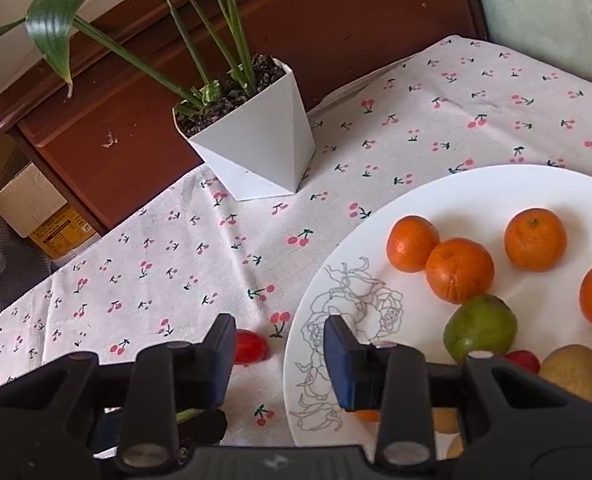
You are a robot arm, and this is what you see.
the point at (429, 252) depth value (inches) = 8.4
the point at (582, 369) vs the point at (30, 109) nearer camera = point at (582, 369)
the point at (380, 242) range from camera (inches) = 9.7
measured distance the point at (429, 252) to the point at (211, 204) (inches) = 8.3
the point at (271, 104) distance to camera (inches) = 11.4
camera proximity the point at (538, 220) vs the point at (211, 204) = point at (538, 220)
